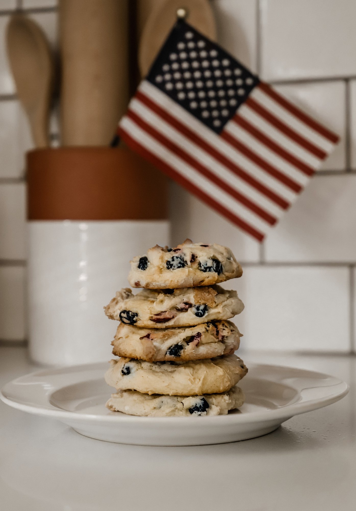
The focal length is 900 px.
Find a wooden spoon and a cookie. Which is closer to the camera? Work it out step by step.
Wooden spoon: at (31, 73), depth ≈ 79.2 cm
Cookie: at (176, 376), depth ≈ 48.4 cm
Depths: 48.4 < 79.2
Closer: cookie
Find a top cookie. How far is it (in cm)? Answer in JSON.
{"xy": [183, 266], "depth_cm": 48.7}
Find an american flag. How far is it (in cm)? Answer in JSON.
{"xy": [223, 132], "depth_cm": 72.6}
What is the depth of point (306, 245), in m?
0.763
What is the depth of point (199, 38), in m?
0.724
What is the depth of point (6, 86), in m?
0.829
